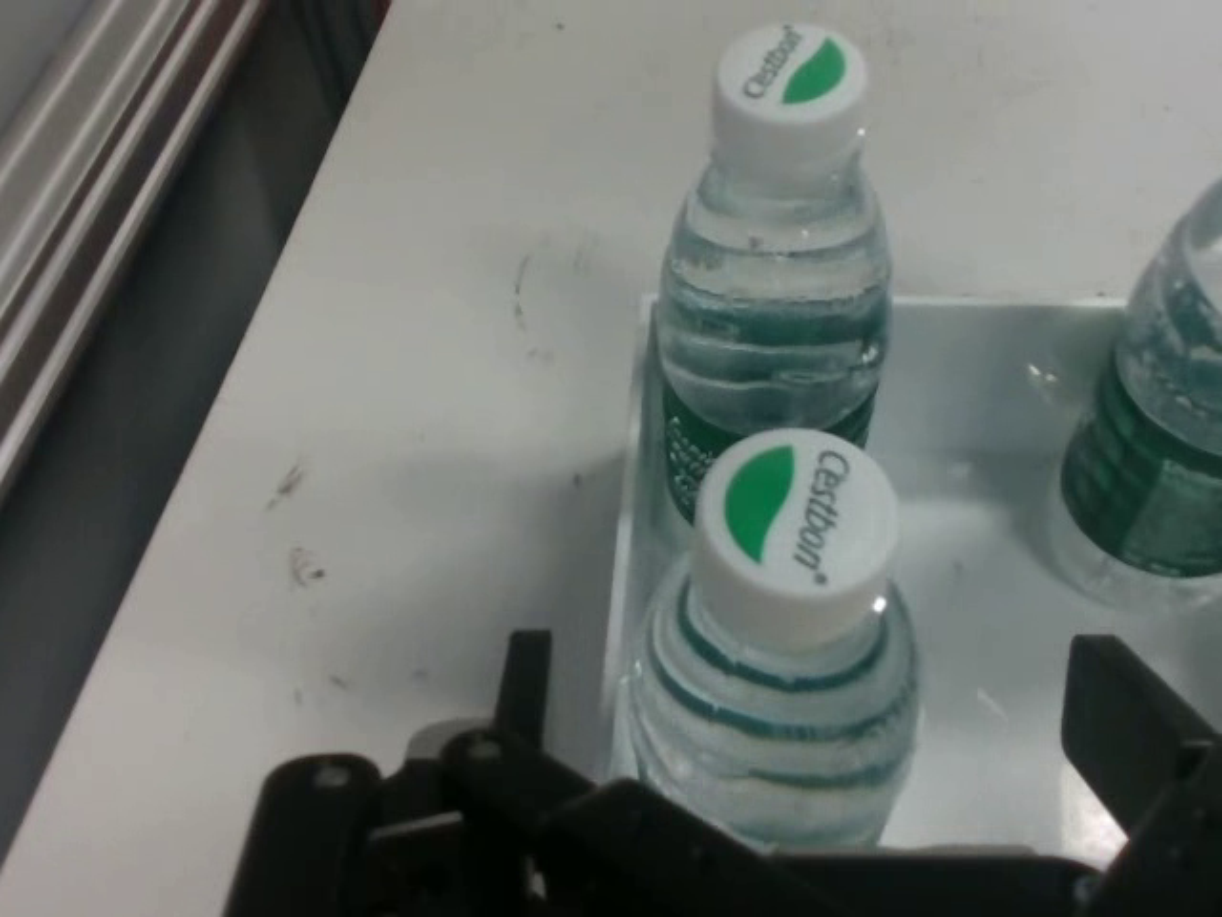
What's the white cap at x=795, y=543's width? Round it. The width of the white cap at x=795, y=543 is 0.03 m.
